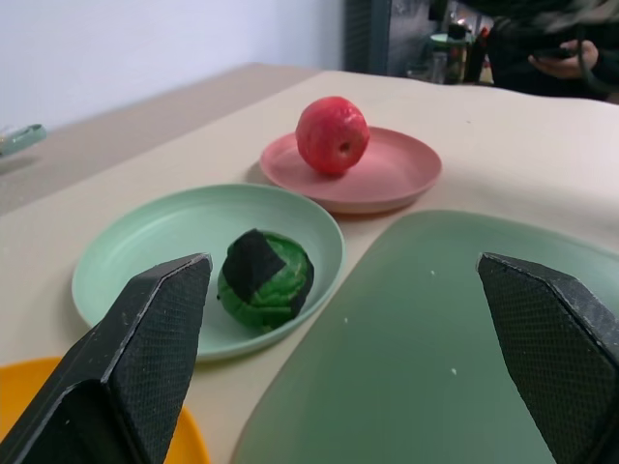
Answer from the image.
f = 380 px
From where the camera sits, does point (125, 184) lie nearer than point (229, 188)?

no

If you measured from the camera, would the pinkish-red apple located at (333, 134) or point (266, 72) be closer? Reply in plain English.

That's the pinkish-red apple located at (333, 134).

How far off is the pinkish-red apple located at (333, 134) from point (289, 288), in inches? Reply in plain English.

Looks like 7.8 inches.

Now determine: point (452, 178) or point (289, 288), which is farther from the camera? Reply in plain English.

Point (452, 178) lies farther out.

